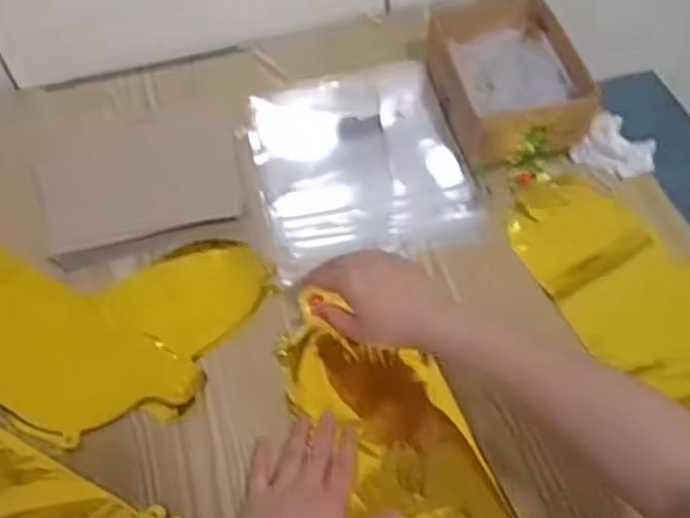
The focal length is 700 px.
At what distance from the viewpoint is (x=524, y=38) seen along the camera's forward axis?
80.2cm

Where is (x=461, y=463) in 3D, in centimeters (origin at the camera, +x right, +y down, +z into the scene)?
(9.4, 16.6, 55.1)

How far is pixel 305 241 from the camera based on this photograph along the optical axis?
698 millimetres

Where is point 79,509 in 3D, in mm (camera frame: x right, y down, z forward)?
(-211, 198, 529)

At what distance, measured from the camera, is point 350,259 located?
1.816 ft

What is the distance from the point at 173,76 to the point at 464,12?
339mm

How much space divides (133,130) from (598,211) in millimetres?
504

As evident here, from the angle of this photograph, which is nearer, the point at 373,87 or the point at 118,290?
the point at 118,290

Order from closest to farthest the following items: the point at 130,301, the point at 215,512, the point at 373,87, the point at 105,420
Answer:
the point at 215,512, the point at 105,420, the point at 130,301, the point at 373,87

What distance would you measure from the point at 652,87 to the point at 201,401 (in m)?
0.59

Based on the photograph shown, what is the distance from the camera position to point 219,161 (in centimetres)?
76.2

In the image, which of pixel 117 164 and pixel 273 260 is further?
pixel 117 164

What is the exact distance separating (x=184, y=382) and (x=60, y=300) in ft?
0.53

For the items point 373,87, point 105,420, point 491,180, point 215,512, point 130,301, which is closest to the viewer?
point 215,512

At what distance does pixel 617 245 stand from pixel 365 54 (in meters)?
0.40

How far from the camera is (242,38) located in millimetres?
913

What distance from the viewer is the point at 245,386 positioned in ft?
1.97

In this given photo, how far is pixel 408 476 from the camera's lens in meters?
0.55

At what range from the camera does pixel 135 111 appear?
82.6cm

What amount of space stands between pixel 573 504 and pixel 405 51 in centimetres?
58.8

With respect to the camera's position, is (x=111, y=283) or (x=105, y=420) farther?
(x=111, y=283)

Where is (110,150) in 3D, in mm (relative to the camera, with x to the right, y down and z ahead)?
(-258, -115, 790)

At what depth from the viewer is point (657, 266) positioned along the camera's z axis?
66.0 cm
